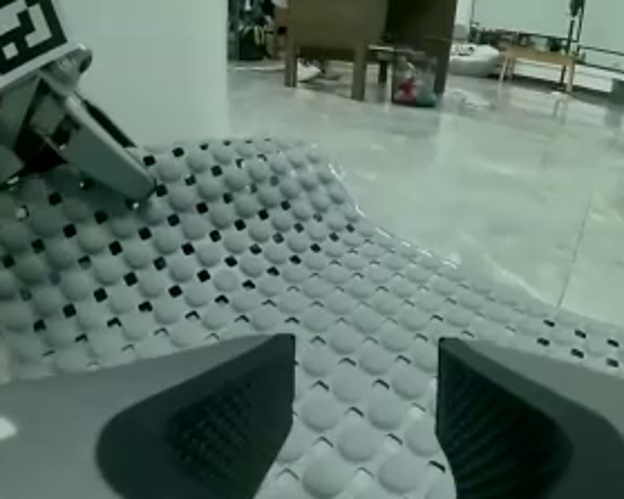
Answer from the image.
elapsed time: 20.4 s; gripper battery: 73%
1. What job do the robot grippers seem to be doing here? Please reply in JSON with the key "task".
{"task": "handling a bumpy grey mat, possibly to fold or straighten it"}
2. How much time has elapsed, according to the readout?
The elapsed time is 20.4 s.
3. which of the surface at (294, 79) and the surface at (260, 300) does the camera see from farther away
My answer is the surface at (294, 79).
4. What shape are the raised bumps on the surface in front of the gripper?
They are rounded, like little domes.
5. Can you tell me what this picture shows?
A robot gripper's two dark-tipped fingers reach toward a bumpy grey mat with holes in it, with another gripper at the left and a shiny floor and wooden furniture in the background.
